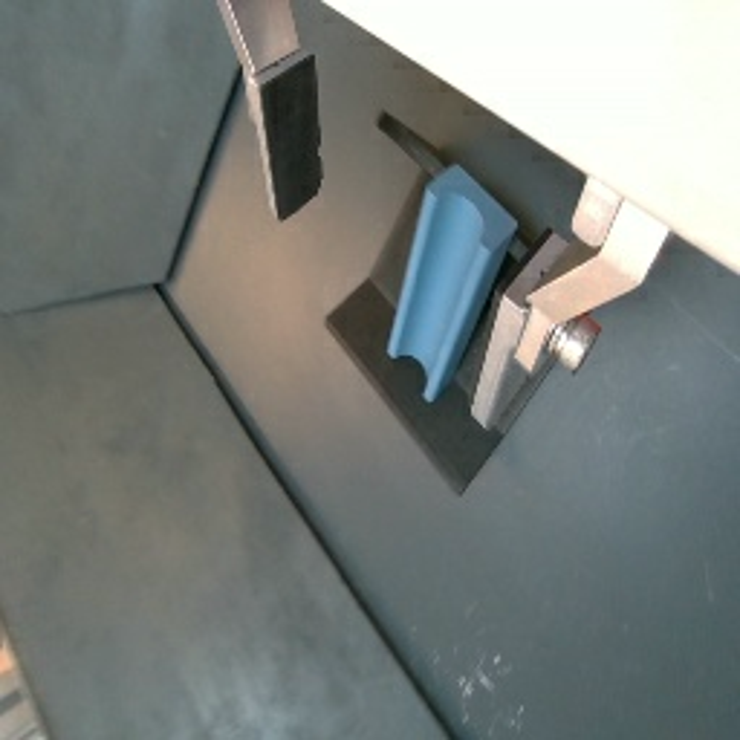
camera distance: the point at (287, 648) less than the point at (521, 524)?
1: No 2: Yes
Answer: 1: No
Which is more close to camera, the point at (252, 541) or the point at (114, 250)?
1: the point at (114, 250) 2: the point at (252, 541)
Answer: 2: the point at (252, 541)
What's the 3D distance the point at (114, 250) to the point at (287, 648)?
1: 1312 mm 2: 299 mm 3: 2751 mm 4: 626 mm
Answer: 2: 299 mm
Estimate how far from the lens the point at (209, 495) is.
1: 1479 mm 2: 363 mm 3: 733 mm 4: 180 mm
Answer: 2: 363 mm
